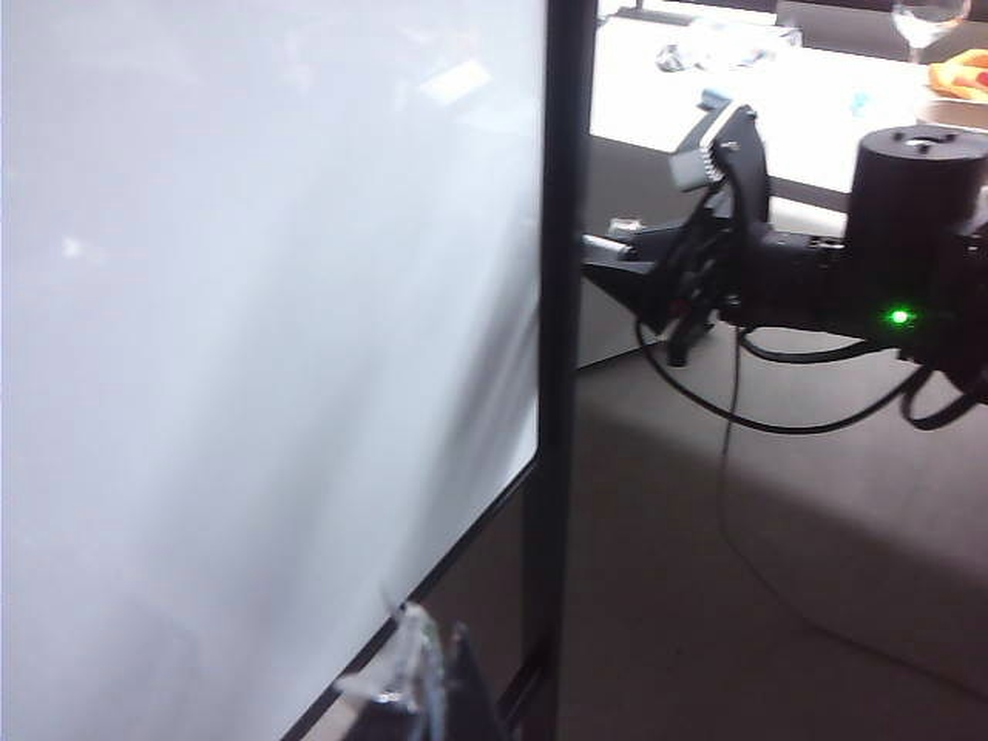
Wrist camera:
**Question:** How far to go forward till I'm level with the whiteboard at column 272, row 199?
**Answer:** 8.0 in

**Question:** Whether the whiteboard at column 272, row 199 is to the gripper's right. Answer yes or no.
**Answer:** no

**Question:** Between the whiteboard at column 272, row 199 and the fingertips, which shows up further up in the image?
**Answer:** the whiteboard at column 272, row 199

